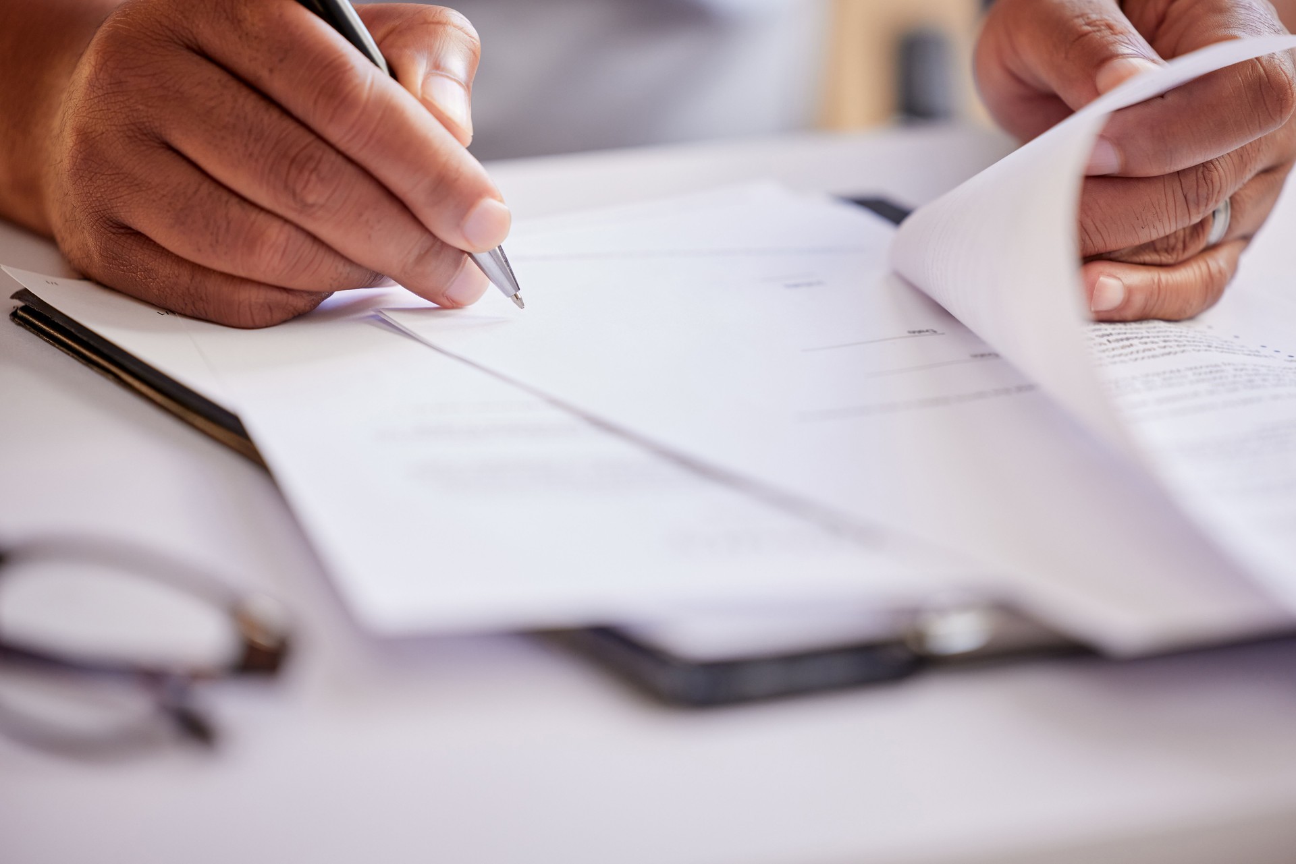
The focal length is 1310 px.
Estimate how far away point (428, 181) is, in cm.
37.7
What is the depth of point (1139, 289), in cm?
41.7
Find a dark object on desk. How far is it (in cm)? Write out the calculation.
Position in the image: (609, 640)
Opposite edges: (18, 322), (1068, 648)
Apparent span = √((1068 − 18)² + (648 − 322)²) = 1099 px
Actual span ≈ 23.1 cm
Distance = focal length × actual span ÷ apparent span = 1310 × 23.1 ÷ 1099 = 27.5 cm
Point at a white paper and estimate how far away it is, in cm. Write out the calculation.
Position in the image: (845, 402)
Opposite edges: (515, 246), (1273, 616)
Apparent span = √((1273 − 515)² + (616 − 246)²) = 843 px
Actual span ≈ 22.7 cm
Distance = focal length × actual span ÷ apparent span = 1310 × 22.7 ÷ 843 = 35.3 cm
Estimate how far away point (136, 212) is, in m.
0.397
